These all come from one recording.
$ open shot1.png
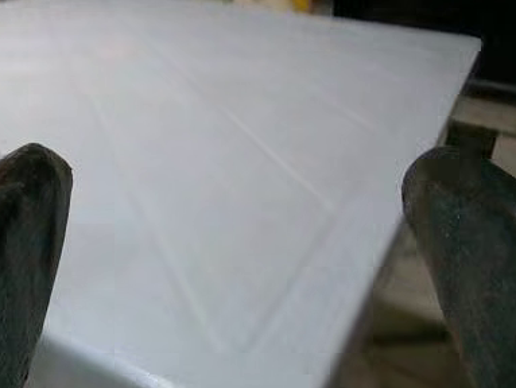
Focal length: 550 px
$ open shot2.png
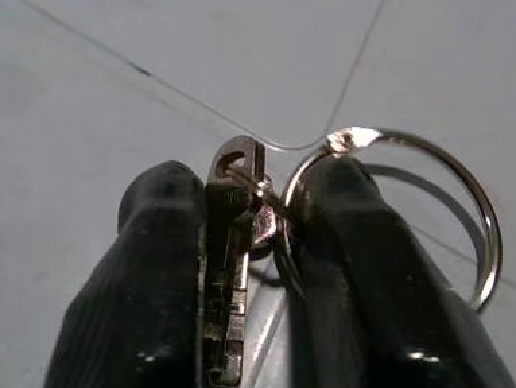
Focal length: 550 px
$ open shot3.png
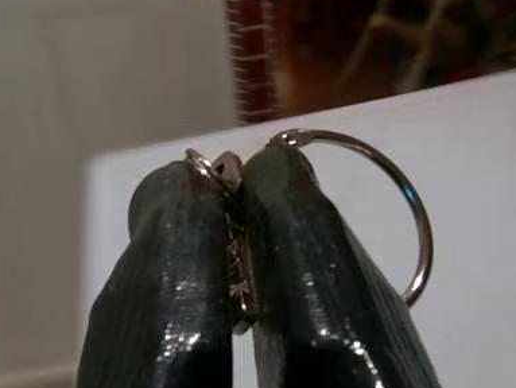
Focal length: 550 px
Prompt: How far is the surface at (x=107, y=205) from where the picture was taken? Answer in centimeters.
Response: The surface at (x=107, y=205) sits about 46.3 cm away.

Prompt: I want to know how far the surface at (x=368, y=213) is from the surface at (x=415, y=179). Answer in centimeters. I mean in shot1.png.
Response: Approximately 25.3 cm.

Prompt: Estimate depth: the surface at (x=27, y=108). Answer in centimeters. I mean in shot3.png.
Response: That's 91.9 cm.

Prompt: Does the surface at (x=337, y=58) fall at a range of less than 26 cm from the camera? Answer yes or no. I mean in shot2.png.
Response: yes

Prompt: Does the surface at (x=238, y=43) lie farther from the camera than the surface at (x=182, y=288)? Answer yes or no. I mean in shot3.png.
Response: yes

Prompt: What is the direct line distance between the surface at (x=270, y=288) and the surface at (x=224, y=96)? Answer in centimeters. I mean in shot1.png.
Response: I get 29.1 cm.

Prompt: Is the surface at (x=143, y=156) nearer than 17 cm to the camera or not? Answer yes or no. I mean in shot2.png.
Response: yes

